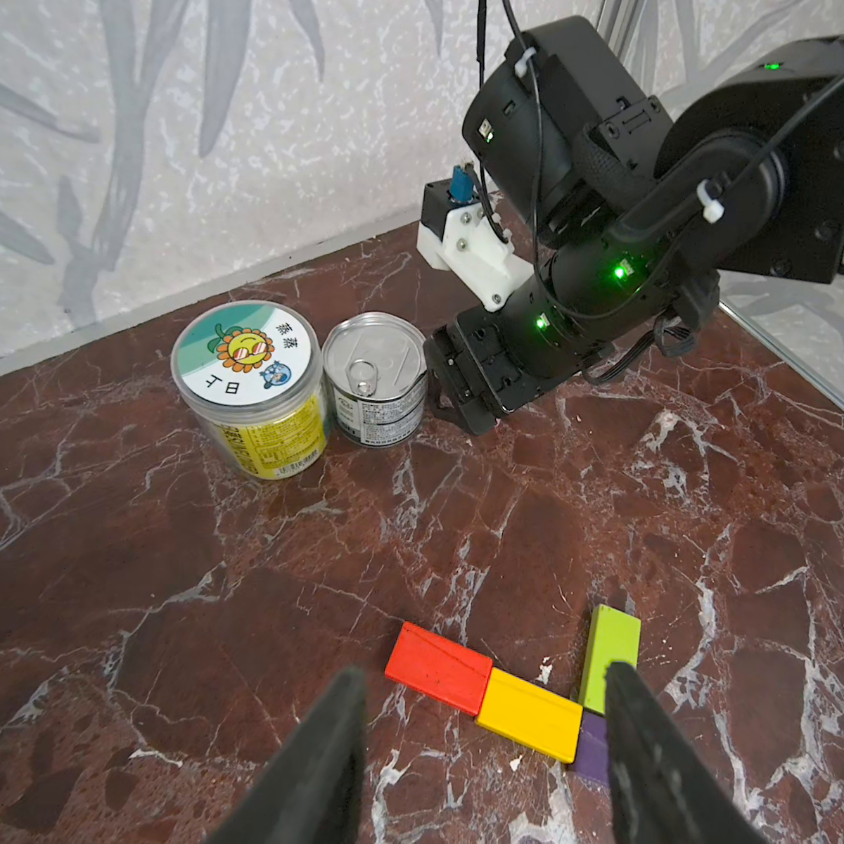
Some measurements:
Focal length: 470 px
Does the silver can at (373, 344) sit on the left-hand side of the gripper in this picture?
yep

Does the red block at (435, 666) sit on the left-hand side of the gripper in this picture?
yep

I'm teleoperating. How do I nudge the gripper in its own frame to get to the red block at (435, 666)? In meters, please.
left by 0.030 / down by 0.164 / forward by 0.129

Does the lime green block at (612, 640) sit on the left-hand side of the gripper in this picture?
nope

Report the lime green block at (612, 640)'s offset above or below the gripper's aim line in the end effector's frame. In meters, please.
down by 0.172

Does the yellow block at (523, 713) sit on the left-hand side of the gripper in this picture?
nope

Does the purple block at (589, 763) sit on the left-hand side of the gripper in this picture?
nope

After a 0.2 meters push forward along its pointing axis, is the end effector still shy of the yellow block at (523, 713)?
nope

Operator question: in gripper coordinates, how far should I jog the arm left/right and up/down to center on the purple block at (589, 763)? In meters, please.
right by 0.061 / down by 0.200

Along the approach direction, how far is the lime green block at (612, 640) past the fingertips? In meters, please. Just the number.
0.154

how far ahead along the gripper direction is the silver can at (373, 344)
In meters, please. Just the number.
0.268

